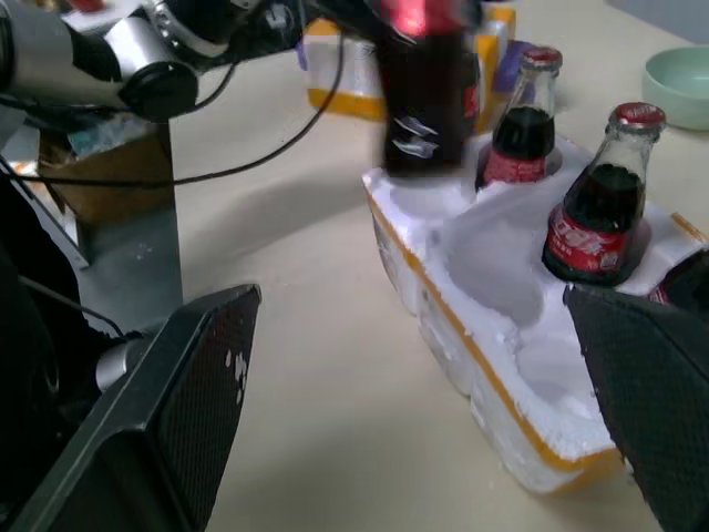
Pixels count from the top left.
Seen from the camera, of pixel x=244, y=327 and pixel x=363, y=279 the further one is pixel x=363, y=279.
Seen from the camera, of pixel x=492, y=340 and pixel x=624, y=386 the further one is pixel x=492, y=340.
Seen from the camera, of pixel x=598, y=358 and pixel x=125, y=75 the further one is pixel x=125, y=75.
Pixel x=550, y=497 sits 278 millimetres from the camera.
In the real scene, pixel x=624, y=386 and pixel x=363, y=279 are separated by 339 millimetres, point to point.
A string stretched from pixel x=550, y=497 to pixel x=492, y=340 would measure 118 millimetres.
